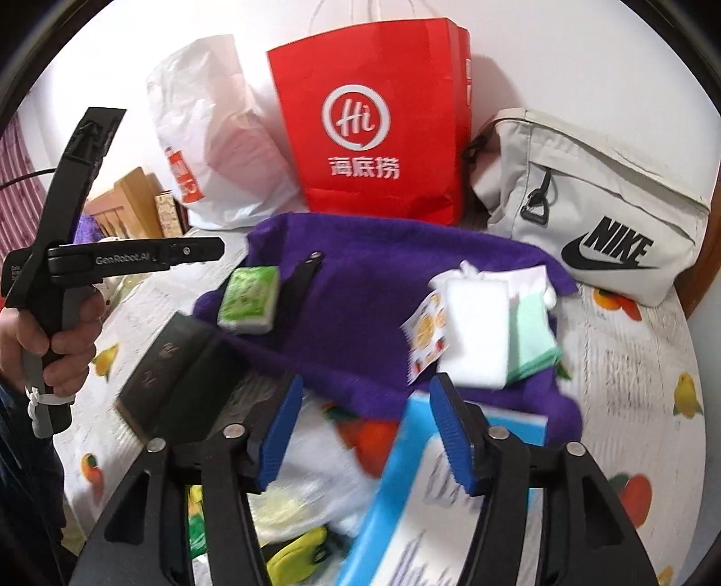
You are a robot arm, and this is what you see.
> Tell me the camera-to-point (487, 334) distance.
18.2 cm
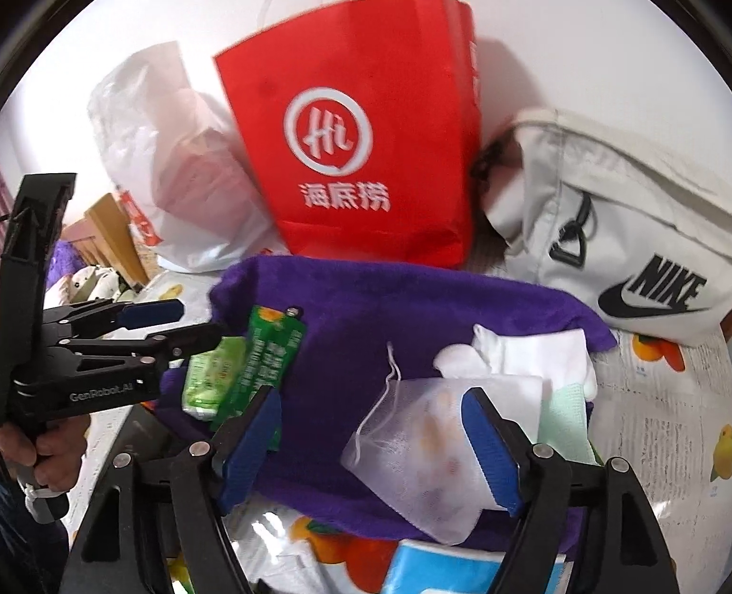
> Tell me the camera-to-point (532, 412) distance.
13.1 cm
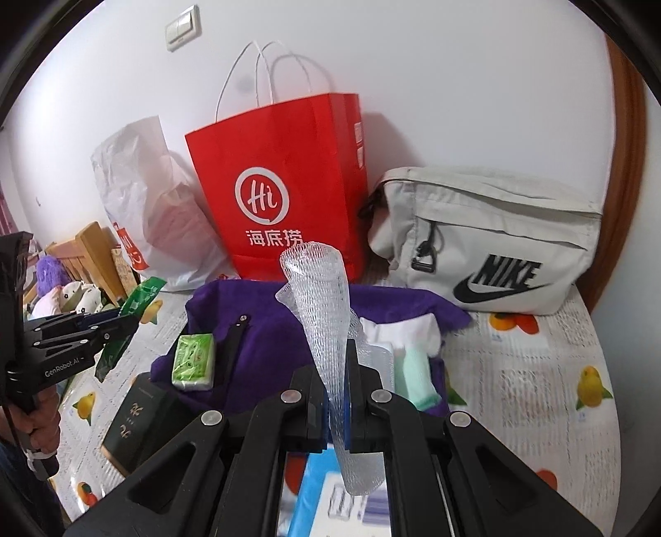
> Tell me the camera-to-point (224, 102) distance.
34.0 cm
